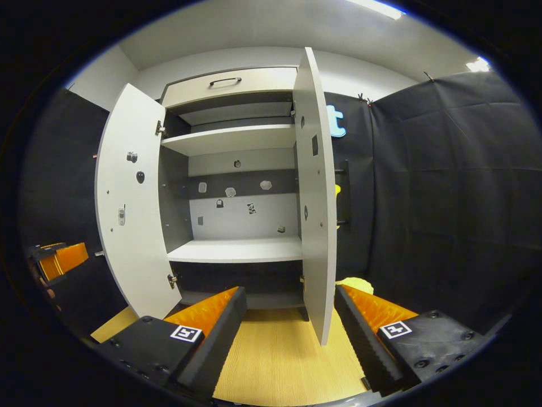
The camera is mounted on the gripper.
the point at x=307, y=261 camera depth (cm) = 44.2
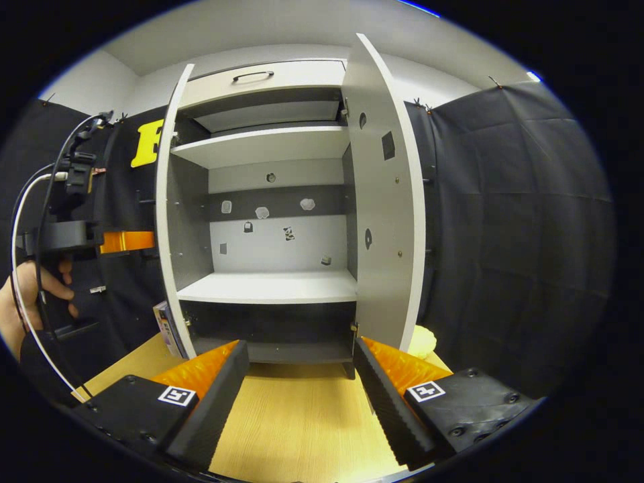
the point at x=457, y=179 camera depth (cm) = 86.7
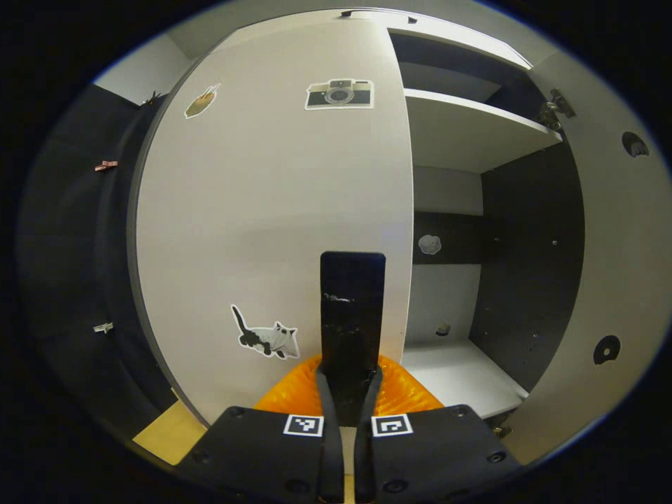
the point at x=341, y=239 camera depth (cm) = 14.0
